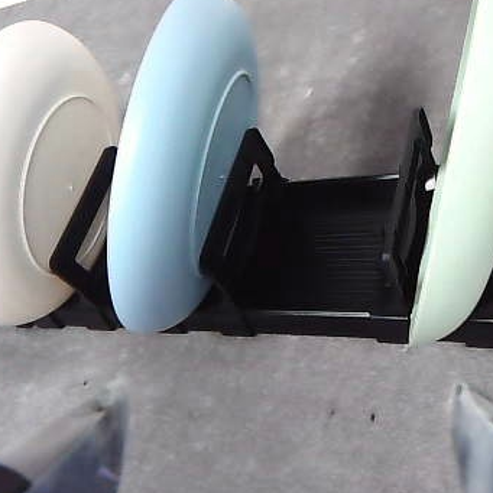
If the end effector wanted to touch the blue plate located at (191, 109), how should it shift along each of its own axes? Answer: left: 1.8 inches, up: 1.4 inches, forward: 7.5 inches
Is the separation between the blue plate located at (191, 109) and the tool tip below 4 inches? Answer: no
